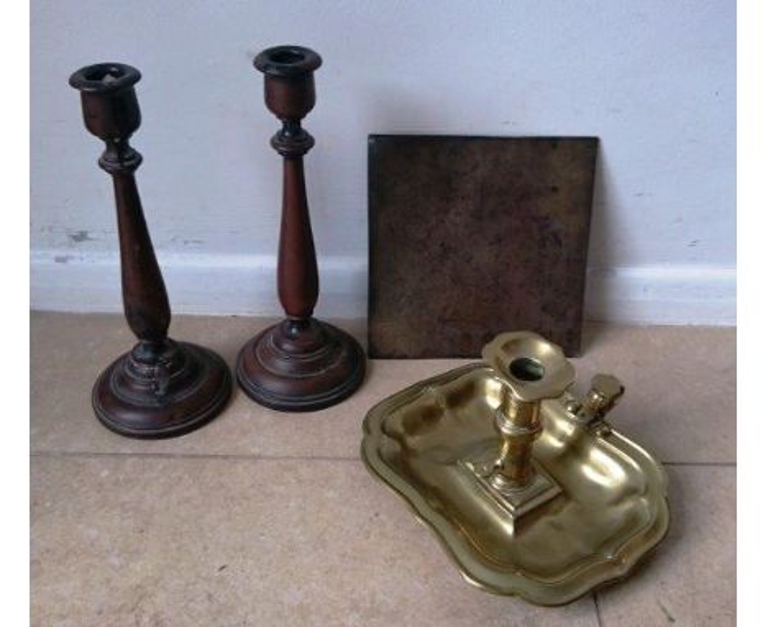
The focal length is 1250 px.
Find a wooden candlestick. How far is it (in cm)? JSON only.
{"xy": [158, 358], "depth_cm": 81.0}
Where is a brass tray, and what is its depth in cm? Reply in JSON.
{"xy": [483, 524], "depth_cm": 74.0}
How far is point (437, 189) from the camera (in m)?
0.835
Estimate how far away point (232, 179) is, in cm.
85.0
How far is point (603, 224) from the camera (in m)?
0.863
